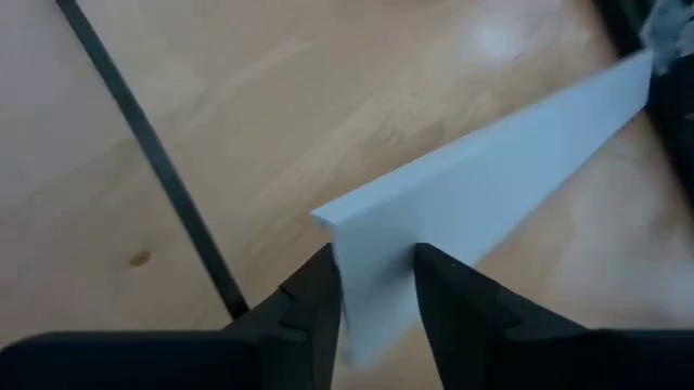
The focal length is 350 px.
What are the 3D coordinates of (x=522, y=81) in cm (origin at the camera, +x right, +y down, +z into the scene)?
(12.4, -8.3, 25.0)

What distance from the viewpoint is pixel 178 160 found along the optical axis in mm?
128

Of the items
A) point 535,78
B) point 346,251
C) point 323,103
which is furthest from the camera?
point 535,78

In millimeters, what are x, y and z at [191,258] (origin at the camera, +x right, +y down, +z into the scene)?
(-57, 22, 126)

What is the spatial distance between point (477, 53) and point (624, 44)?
21.2 centimetres

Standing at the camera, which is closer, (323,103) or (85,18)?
(85,18)

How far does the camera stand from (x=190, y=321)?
0.123m

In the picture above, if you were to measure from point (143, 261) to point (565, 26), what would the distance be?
35.1 cm

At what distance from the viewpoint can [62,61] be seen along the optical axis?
11.4cm

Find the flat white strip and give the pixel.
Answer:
(489,206)

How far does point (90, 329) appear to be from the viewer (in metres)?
0.108

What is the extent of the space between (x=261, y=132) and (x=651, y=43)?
38.9cm

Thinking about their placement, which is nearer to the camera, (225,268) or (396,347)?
(225,268)

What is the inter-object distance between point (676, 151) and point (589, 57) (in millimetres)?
155

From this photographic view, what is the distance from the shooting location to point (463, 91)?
21.5 centimetres

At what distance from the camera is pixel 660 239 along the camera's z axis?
0.337m

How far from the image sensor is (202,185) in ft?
0.430

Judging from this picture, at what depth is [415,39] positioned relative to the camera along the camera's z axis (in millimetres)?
200
